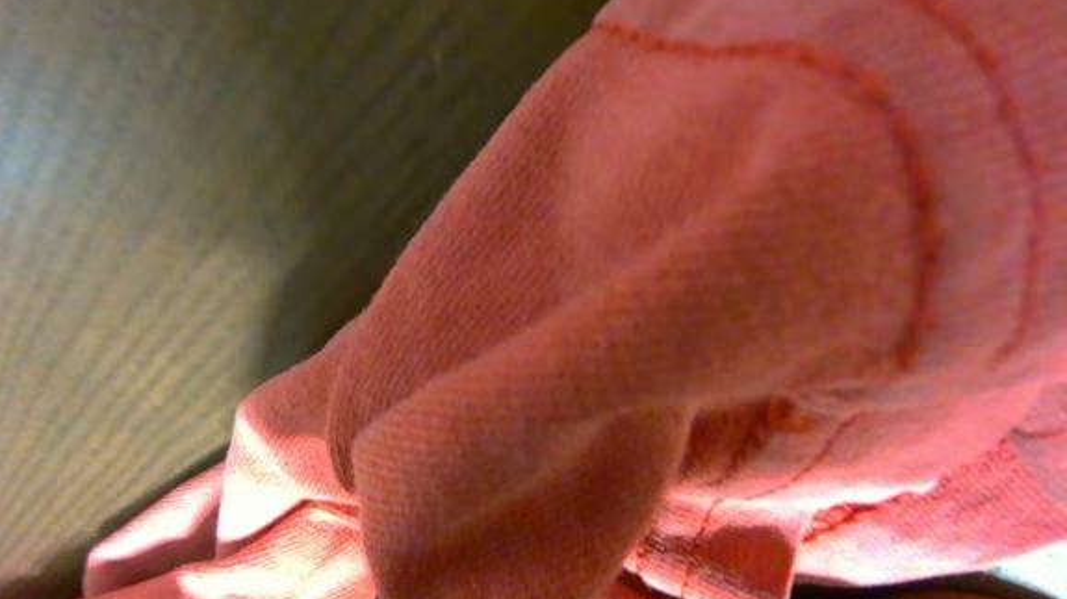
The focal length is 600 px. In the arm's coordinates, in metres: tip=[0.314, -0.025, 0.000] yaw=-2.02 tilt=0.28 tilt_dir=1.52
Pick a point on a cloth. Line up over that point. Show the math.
Cloth: at (693, 371)
Spot straight below the gripper: (486, 482)
Offset right in the image ≈ 0.025 m
Offset up in the image ≈ 0.044 m
Image right, in the arm's axes = (cos(yaw), sin(yaw)) = (cos(-2.02), sin(-2.02)) = (-0.434, -0.901)
Image up, in the arm's axes = (-sin(yaw), cos(yaw)) = (0.901, -0.434)
Move = offset right * image right + offset up * image up = 0.025 * (-0.434, -0.901) + 0.044 * (0.901, -0.434) = (0.029, -0.042) m
Goal = tip + move = (0.314, -0.025) + (0.029, -0.042) = (0.343, -0.067) m
Length of the move = sqrt(0.029^2 + (-0.042)^2) = 0.051 m
Lined up before moving (within 0.02 m)? 0.051 >= 0.02, so no
